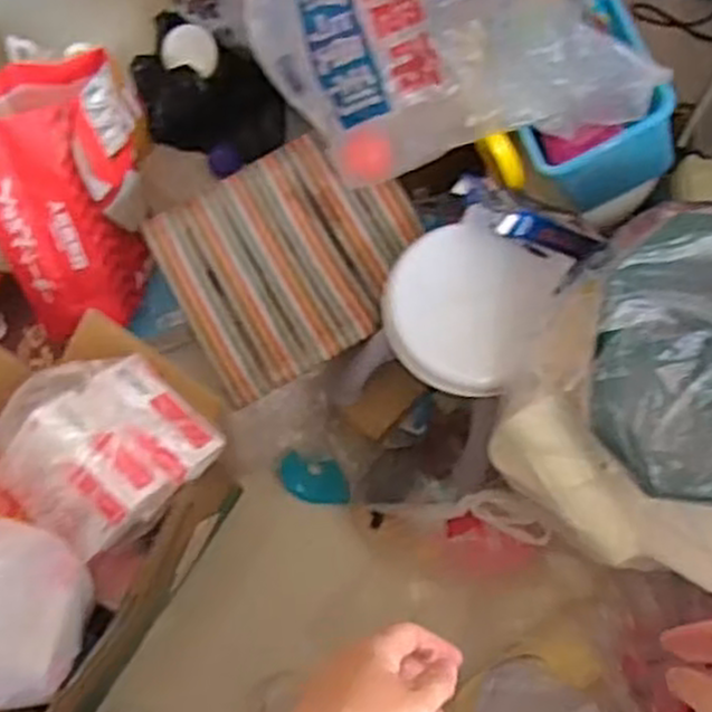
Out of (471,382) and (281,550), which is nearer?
(471,382)

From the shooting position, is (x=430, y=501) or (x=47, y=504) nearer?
(x=47, y=504)

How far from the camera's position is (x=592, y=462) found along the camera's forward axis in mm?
866

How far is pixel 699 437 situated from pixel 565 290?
0.726 ft

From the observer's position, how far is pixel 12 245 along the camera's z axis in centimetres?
108.0

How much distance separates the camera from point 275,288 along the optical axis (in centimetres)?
103.6

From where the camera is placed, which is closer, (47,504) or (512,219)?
(47,504)

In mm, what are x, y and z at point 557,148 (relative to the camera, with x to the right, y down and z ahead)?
(229, -236, 1036)

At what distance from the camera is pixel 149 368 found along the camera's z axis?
87.2cm

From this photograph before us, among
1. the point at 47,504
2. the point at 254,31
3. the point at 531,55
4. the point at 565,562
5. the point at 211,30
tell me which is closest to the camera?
the point at 47,504

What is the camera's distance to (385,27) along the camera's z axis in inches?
37.17

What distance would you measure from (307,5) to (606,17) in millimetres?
336

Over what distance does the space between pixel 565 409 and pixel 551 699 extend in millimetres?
316

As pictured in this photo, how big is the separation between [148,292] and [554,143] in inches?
22.95

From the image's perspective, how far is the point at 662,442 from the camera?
0.794m

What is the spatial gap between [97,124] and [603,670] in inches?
36.06

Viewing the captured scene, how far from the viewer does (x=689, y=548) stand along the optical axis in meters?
0.862

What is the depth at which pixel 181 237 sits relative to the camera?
103.7 cm

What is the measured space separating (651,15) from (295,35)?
700mm

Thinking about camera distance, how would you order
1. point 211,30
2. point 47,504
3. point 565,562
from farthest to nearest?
point 211,30, point 565,562, point 47,504

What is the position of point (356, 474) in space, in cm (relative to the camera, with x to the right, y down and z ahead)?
(-0.1, 16.8, 122.4)

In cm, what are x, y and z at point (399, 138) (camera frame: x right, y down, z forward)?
(4.6, -23.5, 97.3)

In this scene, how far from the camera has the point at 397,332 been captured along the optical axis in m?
0.955
